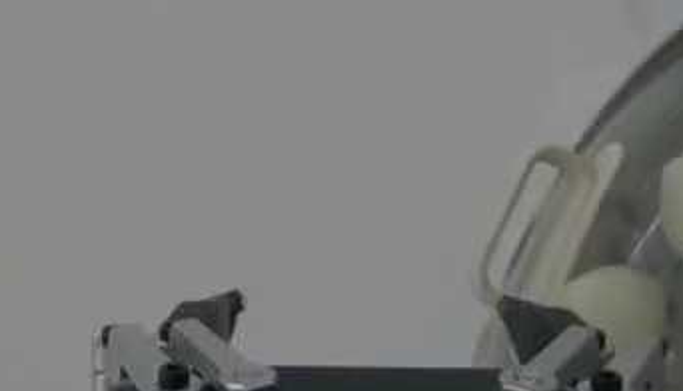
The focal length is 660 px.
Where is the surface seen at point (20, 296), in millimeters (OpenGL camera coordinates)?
(-323, -100, -671)

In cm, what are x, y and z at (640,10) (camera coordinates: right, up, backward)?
(33.2, 20.5, -71.1)

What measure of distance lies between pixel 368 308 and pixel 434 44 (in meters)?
0.286

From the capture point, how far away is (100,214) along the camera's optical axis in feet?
2.237

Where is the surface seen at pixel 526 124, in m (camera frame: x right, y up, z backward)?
(0.197, 0.076, -0.694)

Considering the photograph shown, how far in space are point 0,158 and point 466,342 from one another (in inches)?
20.31

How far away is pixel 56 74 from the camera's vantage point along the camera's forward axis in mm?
685

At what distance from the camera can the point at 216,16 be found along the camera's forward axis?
69.4 cm

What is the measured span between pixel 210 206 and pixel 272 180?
6.9 centimetres

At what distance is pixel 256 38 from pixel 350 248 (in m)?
0.243

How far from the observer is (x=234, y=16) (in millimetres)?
695

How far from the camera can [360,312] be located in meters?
0.683

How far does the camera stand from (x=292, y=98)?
69.1cm

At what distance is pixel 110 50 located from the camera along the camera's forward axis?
0.689 meters

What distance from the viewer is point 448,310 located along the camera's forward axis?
0.686 meters

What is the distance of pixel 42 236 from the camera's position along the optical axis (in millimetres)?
679

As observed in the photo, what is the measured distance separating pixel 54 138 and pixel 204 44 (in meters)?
0.184

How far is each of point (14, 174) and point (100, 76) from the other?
0.438 feet
